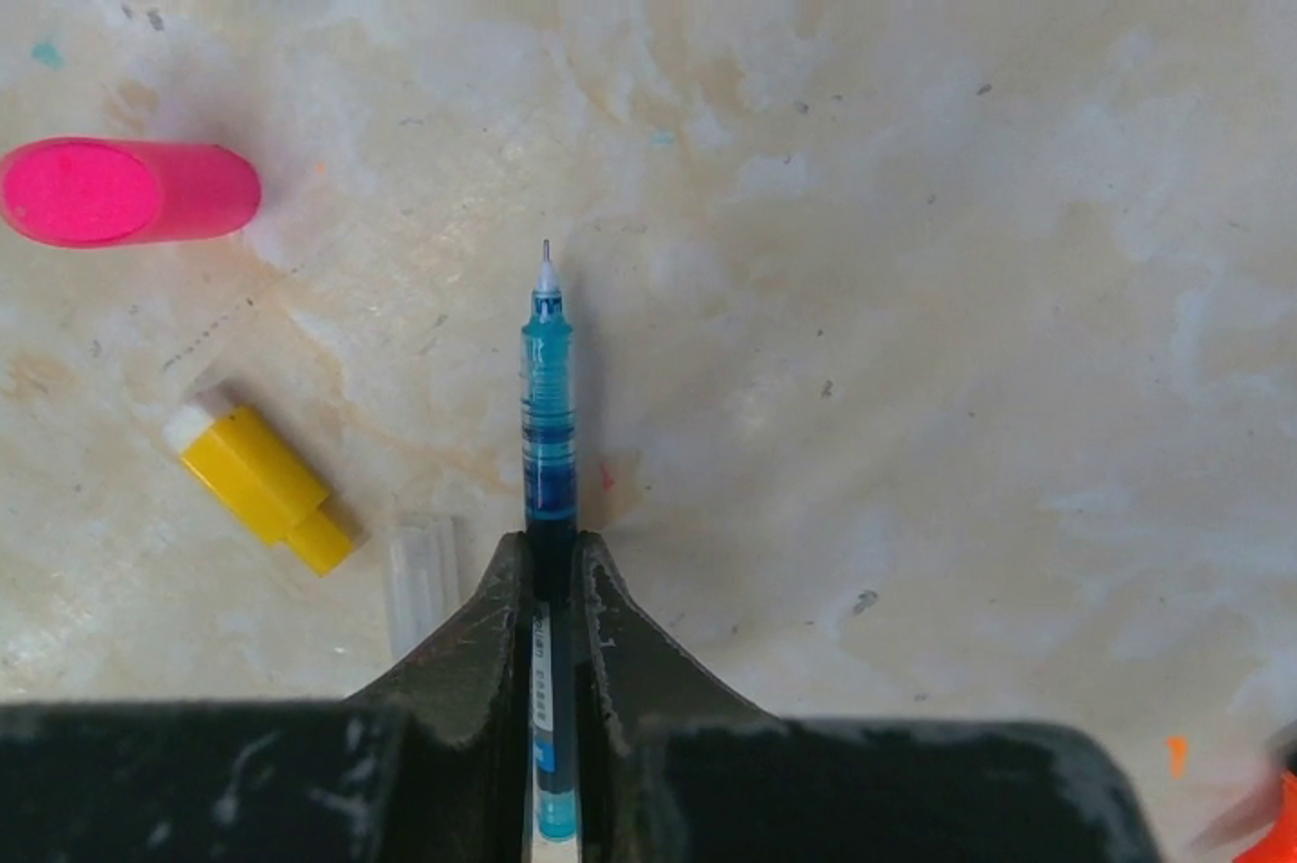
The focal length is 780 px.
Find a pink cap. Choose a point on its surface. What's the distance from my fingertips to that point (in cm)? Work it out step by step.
Where the fingertips would meet: pixel (559, 546), depth ≈ 14.9 cm
Pink cap: pixel (87, 190), depth ≈ 11.0 cm
Ahead = object depth - fingertip depth = 11.0 - 14.9 = -3.9 cm
Right of the fingertips ≈ -6.6 cm
Down from the fingertips ≈ -5.6 cm
Distance = sqrt(ahead^2 + right^2 + down^2) = sqrt((-3.9)^2 + (-6.6)^2 + (-5.6)^2) = 9.5 cm
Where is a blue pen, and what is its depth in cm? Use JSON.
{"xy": [544, 334], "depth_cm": 13.3}
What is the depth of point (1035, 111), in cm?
12.5
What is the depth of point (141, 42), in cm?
13.2
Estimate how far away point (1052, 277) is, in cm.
13.3
